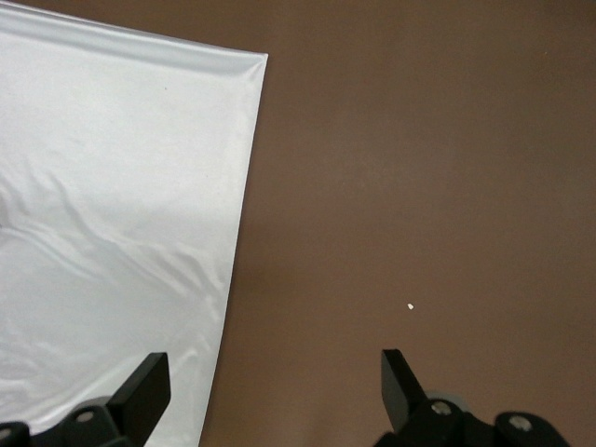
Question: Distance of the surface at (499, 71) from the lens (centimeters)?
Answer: Maybe 56.2 cm.

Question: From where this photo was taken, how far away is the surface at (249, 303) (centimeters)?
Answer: 59.5 cm or so.

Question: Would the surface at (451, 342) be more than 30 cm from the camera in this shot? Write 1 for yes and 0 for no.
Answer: 1

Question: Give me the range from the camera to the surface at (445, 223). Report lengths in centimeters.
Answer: I'd estimate 58.5 cm.

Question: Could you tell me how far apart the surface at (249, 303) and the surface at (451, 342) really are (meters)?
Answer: It's about 0.346 m.

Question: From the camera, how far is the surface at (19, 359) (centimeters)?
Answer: 59.9 cm from the camera.

